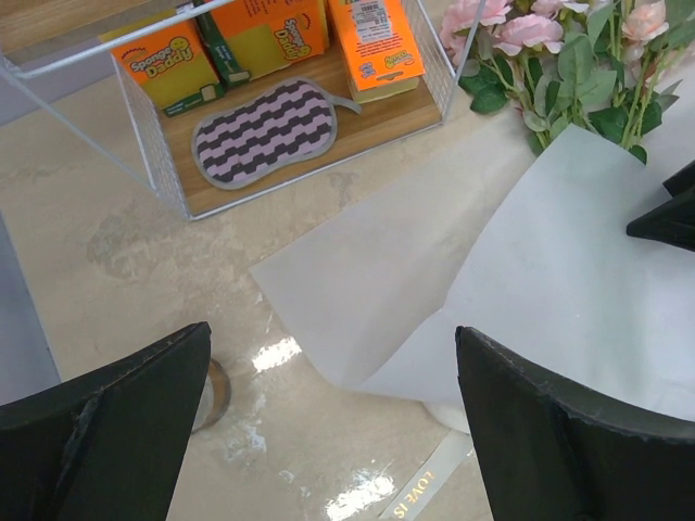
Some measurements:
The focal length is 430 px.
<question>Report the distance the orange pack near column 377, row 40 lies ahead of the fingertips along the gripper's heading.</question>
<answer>37.0 cm</answer>
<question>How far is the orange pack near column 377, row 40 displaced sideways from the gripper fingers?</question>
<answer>3.4 cm right</answer>
